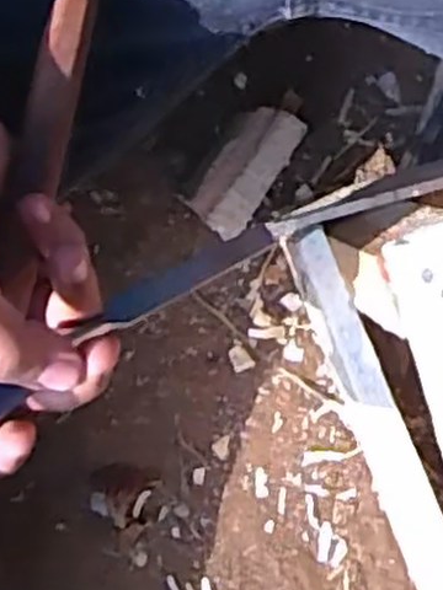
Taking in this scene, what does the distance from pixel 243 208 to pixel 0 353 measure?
10.50 inches

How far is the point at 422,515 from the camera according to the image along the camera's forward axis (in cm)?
51.0

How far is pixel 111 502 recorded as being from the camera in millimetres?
567

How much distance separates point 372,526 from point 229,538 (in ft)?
0.303

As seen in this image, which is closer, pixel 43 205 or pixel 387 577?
pixel 43 205

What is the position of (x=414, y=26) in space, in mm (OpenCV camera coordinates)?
(93, -129, 415)

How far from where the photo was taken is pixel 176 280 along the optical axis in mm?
568

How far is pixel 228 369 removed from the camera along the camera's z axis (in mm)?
582

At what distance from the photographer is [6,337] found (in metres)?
0.288

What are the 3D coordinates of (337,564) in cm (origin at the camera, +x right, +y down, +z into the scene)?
(7.5, 17.0, 59.7)

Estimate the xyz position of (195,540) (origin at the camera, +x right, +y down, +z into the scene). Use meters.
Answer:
(-0.016, 0.153, 0.591)

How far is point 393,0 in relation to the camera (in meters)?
0.399

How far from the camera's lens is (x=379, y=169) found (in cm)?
57.4

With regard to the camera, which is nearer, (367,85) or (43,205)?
(43,205)

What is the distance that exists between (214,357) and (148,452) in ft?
0.236

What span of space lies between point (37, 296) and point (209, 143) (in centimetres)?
24.1

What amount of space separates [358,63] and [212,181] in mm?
127

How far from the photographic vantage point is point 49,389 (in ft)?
1.024

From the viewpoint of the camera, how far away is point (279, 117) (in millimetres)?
525

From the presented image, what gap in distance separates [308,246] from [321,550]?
0.743 feet
